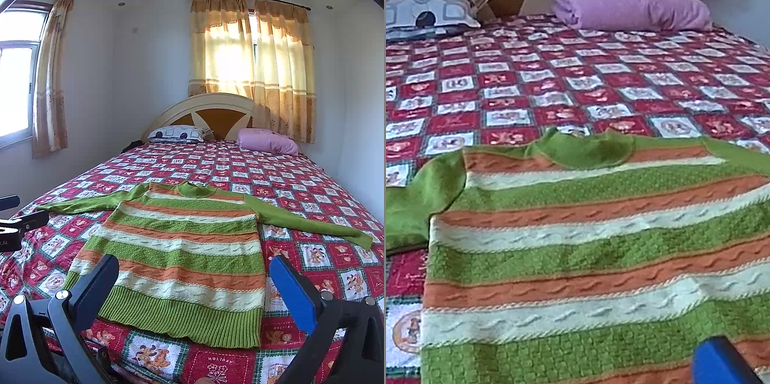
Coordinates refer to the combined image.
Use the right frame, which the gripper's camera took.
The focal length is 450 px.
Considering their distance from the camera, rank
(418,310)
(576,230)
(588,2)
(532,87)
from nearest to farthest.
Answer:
(418,310)
(576,230)
(532,87)
(588,2)

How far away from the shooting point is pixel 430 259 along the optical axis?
14.99 inches

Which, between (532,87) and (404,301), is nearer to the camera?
(404,301)

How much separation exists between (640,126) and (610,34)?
777 millimetres

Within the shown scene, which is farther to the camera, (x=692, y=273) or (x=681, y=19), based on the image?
(x=681, y=19)

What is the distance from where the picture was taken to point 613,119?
0.703m

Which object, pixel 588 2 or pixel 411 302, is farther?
pixel 588 2

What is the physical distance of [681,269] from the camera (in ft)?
1.237

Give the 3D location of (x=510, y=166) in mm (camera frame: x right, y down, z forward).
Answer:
(-85, -32, 556)

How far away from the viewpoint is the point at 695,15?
1440 millimetres

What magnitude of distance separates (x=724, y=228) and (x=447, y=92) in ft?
2.177

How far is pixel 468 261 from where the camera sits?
0.392m

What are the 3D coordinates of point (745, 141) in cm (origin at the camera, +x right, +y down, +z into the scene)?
(26.1, -7.8, 65.6)

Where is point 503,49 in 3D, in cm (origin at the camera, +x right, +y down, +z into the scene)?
(-19.9, -39.7, 118.7)

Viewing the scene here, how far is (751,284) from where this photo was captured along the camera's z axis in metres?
0.358

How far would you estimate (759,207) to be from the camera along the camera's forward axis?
0.446 meters

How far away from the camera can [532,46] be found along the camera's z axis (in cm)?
123.1

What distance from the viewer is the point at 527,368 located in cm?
29.2

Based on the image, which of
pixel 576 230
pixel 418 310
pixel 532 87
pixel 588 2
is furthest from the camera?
pixel 588 2

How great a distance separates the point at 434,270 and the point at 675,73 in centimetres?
77.4

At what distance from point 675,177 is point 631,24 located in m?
1.041

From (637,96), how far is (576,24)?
0.704 m

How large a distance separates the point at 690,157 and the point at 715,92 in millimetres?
344
